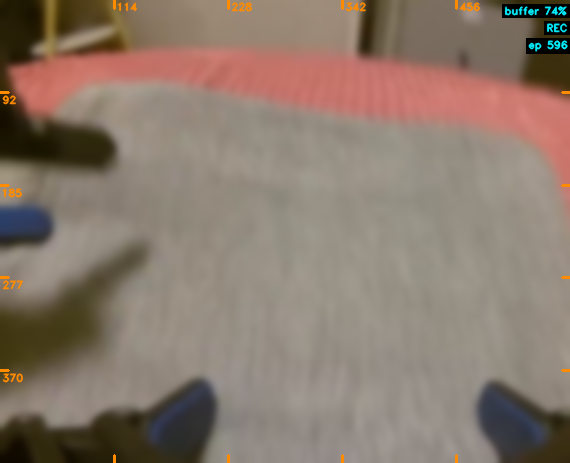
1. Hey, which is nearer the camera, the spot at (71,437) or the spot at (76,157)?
The spot at (71,437)
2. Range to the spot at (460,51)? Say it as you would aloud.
One hundred fifteen centimetres
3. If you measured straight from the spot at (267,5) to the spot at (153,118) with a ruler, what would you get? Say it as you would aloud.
One hundred sixty-five centimetres
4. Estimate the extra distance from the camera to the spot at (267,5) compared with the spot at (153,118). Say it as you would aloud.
One hundred forty-one centimetres
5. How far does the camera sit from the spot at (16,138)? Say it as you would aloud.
Eleven centimetres
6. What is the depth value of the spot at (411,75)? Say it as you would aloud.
Forty-two centimetres
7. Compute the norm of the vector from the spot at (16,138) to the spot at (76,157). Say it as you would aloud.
Two centimetres
